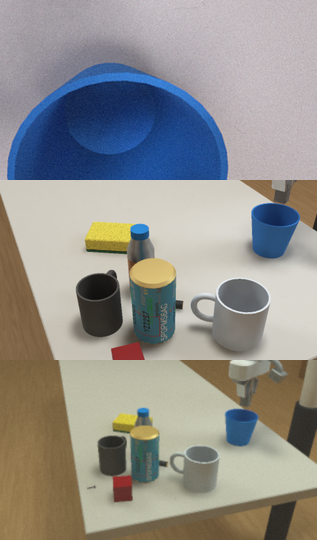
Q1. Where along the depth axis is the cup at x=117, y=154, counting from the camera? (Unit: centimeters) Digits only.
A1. 21.4

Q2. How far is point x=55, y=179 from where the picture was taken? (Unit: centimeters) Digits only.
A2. 16.4

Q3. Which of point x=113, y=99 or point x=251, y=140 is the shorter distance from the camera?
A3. point x=113, y=99

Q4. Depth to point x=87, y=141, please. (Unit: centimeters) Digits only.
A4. 20.9

